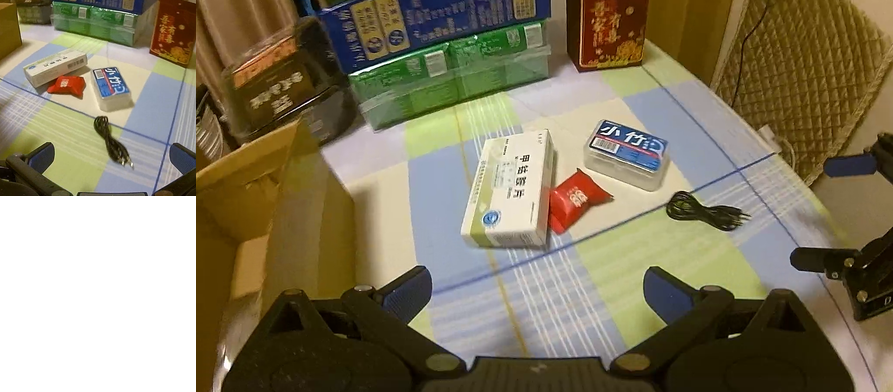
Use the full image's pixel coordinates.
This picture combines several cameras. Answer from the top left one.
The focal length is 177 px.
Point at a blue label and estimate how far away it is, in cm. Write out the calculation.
Location: (112, 87)
Edge pixels: (97, 83), (123, 79)
Size in pixels = √((123 − 97)² + (83 − 79)²) = 26 px
Physical size ≈ 4.7 cm
Depth = focal length × physical size ÷ size in pixels = 177 × 4.7 ÷ 26 = 32.0 cm
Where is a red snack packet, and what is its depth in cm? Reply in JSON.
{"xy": [67, 85], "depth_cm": 31.5}
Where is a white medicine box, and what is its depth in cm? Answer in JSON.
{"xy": [56, 67], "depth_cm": 32.2}
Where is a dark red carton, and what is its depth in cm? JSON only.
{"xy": [176, 30], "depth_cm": 35.6}
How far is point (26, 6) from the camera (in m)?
0.484
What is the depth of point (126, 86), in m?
0.306
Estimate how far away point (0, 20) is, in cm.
33.9
